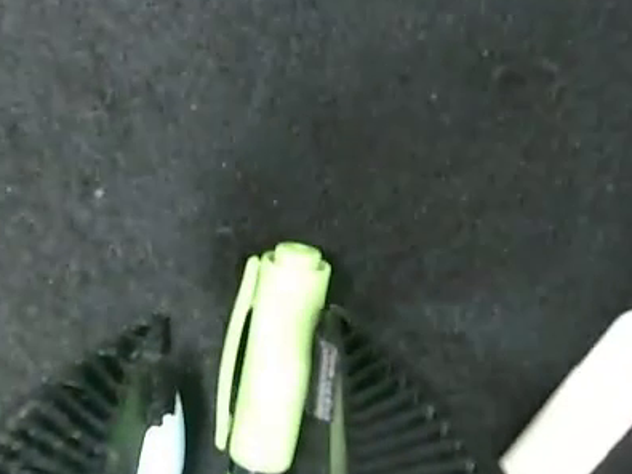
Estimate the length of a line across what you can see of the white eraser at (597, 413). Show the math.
Real span ≈ 1.4 cm
Opposite edges: (562, 383), (624, 436)
Span in the image = √((624 − 562)² + (436 − 383)²) = 82 px
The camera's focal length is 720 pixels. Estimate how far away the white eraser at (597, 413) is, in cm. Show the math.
Distance from the camera = focal length × real span ÷ span in the image = 720 × 1.4 ÷ 82 = 12.3 cm
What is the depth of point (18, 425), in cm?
10.1
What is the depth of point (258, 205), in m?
0.128
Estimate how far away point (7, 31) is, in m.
0.123
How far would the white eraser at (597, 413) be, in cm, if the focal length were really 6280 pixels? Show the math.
Distance from the camera = focal length × real span ÷ span in the image = 6280 × 1.4 ÷ 82 = 107.2 cm
